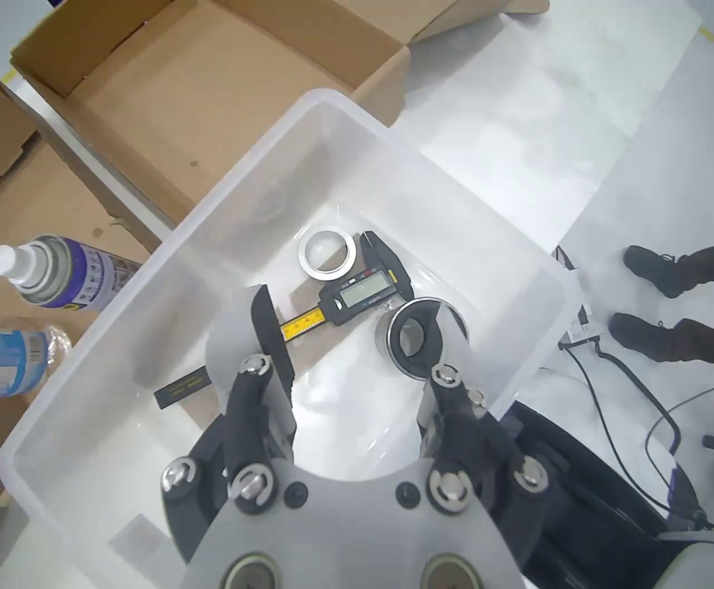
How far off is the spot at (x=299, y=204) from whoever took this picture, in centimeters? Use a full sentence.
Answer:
In this image, the depth of the spot at (x=299, y=204) is roughly 21.1 cm.
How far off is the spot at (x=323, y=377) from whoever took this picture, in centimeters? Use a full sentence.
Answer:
In this image, the depth of the spot at (x=323, y=377) is roughly 22.6 cm.
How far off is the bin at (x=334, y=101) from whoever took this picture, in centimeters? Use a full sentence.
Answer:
In this image, the depth of the bin at (x=334, y=101) is roughly 15.3 cm.
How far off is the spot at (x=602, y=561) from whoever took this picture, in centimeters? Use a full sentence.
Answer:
In this image, the depth of the spot at (x=602, y=561) is roughly 45.0 cm.
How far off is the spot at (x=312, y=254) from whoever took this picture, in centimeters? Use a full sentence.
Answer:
In this image, the depth of the spot at (x=312, y=254) is roughly 23.4 cm.
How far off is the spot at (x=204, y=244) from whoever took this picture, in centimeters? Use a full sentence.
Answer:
In this image, the depth of the spot at (x=204, y=244) is roughly 15.5 cm.
